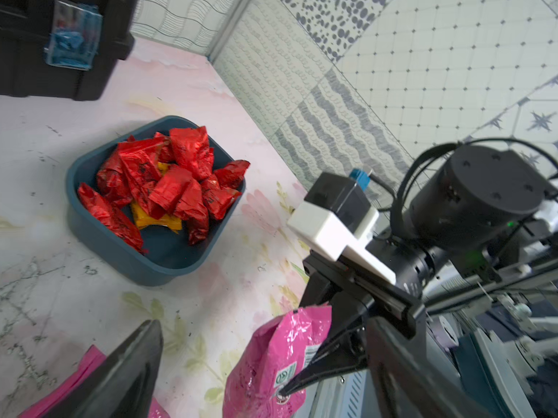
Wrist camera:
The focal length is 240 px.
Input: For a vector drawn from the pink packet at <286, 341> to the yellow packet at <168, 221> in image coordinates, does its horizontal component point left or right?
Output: left
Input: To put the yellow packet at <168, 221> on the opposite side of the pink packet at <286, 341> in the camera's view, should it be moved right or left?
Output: right
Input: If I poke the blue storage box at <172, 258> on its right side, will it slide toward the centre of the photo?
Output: no
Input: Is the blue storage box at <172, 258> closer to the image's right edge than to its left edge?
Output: no
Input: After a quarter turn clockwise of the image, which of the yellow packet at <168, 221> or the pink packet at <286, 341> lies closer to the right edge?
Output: the yellow packet
